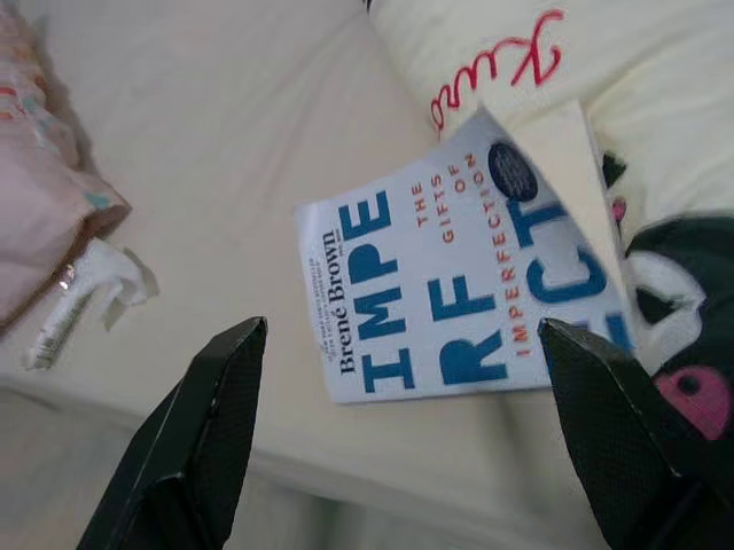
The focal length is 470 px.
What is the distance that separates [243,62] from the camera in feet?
2.035

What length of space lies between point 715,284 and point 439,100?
0.216 metres

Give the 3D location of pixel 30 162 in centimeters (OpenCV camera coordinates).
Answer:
(-41.3, -13.1, 56.2)

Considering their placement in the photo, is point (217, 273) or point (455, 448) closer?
point (455, 448)

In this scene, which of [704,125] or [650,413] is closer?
[650,413]

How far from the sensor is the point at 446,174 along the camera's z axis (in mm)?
281

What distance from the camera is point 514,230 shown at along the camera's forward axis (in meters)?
0.238

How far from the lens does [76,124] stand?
728 mm

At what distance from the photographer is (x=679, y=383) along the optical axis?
17.3 centimetres

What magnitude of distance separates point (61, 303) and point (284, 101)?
33.2cm

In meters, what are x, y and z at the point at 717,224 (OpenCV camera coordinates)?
(0.140, -0.018, 0.186)

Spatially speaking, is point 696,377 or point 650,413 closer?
point 650,413

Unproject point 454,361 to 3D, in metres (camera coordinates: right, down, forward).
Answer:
(0.046, 0.049, 0.249)

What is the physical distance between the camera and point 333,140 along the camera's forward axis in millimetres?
459

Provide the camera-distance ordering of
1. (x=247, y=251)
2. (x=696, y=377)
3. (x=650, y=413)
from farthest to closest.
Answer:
(x=247, y=251)
(x=696, y=377)
(x=650, y=413)

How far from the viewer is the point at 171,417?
74 mm

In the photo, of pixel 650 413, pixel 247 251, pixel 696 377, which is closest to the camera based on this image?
pixel 650 413

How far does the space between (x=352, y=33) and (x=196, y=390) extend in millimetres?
475

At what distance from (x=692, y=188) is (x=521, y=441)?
6.01 inches

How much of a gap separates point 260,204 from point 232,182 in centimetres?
6.2

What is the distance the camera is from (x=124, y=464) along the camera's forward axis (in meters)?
0.067

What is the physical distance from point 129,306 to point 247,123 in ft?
0.802

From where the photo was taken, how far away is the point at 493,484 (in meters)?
0.246
